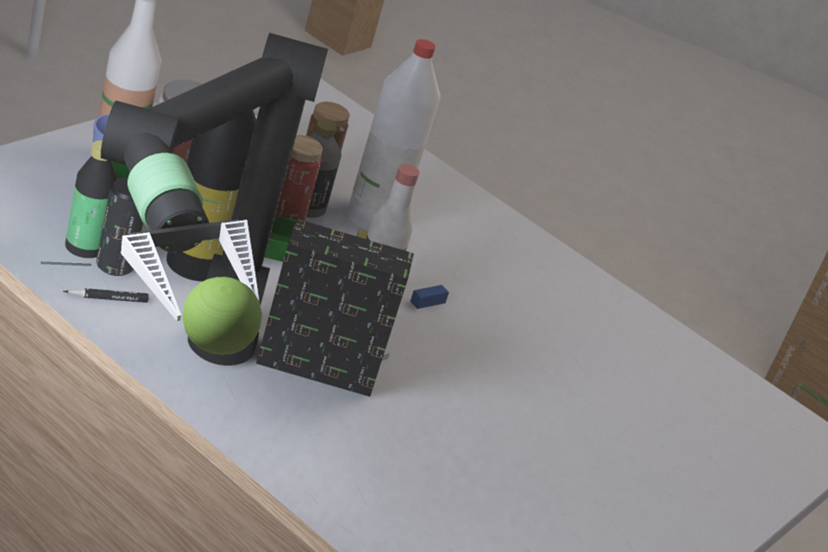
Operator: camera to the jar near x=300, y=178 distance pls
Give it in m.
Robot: approximately 2.38 m
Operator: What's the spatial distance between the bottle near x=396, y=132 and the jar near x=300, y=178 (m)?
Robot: approximately 0.16 m
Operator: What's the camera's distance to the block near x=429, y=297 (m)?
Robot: approximately 2.37 m
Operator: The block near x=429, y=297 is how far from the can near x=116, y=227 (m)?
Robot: approximately 0.47 m
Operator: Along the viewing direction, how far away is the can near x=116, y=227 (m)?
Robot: approximately 2.20 m
